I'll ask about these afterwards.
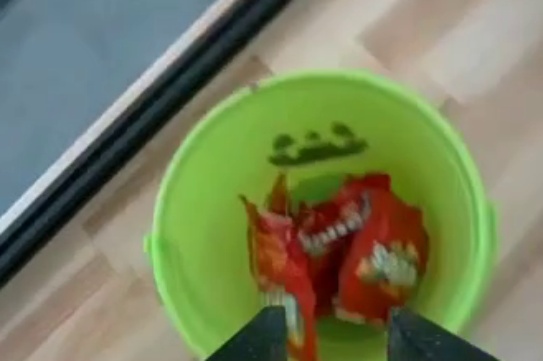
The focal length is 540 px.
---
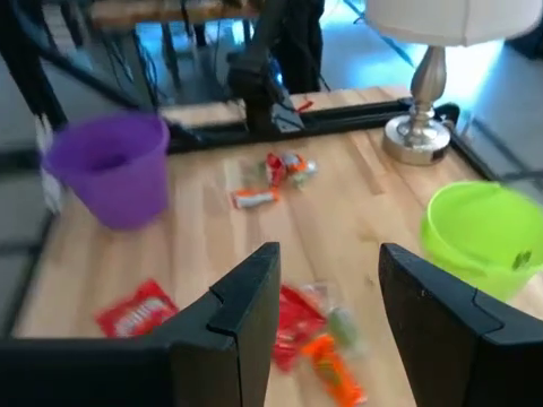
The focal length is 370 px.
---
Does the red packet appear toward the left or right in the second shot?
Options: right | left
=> left
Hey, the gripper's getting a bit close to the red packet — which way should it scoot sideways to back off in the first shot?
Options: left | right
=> left
